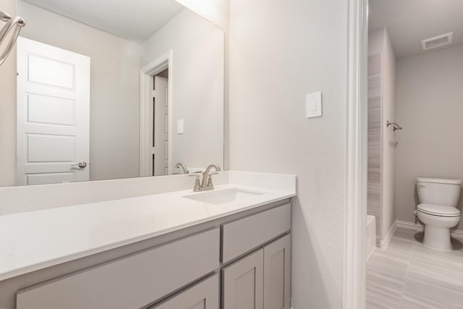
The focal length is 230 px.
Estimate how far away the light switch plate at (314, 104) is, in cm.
122.9
